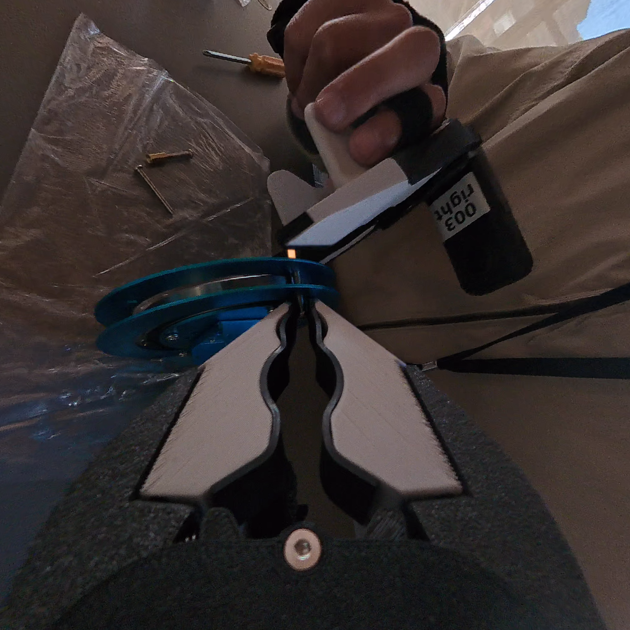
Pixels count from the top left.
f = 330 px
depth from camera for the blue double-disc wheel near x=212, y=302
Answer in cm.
13.2 cm.
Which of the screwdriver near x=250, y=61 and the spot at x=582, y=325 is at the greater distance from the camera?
The screwdriver near x=250, y=61.
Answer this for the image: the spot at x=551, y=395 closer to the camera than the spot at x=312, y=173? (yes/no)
Yes.
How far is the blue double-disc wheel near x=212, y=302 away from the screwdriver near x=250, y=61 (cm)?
37.8 cm.
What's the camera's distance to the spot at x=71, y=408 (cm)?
16.1 cm.
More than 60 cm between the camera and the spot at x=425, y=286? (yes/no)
No.
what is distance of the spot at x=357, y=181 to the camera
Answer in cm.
14.6 cm.
